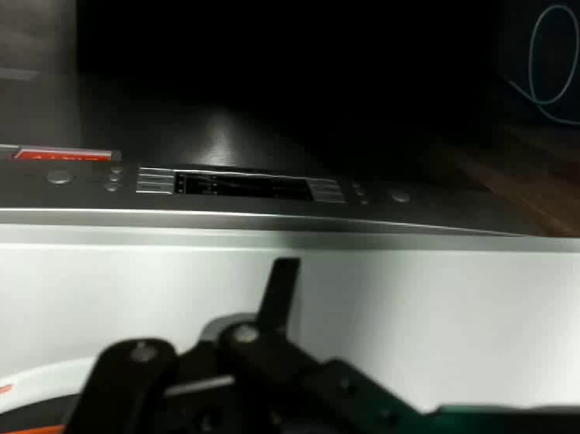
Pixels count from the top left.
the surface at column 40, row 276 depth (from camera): 416mm
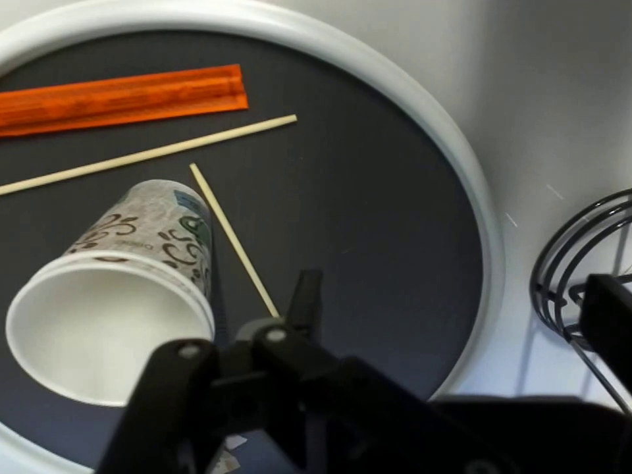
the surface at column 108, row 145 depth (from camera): 311mm
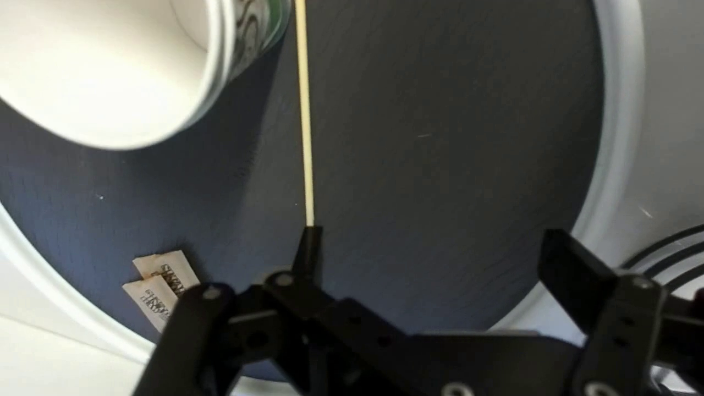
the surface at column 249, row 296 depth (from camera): 115mm
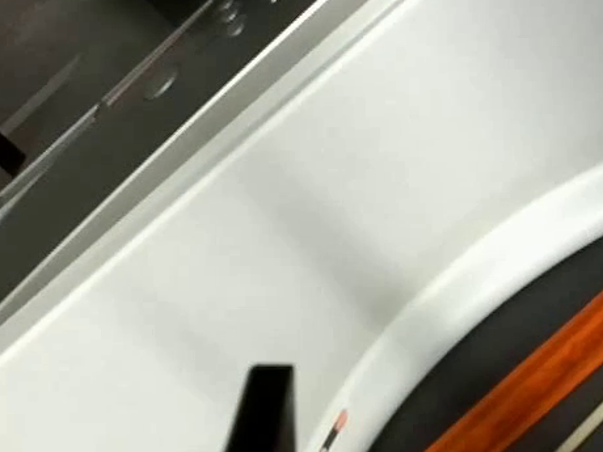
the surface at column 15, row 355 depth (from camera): 365mm
